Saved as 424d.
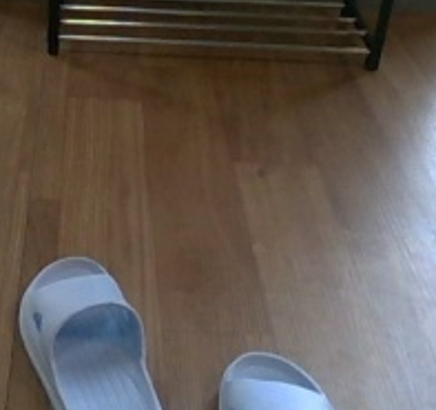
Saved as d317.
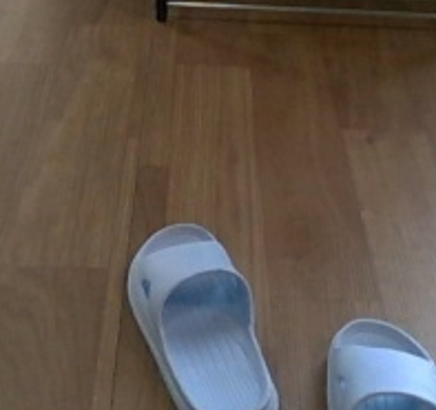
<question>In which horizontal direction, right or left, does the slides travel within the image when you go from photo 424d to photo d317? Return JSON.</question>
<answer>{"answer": "right"}</answer>
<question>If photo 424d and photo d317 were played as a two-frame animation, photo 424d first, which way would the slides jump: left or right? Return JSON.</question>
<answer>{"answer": "right"}</answer>
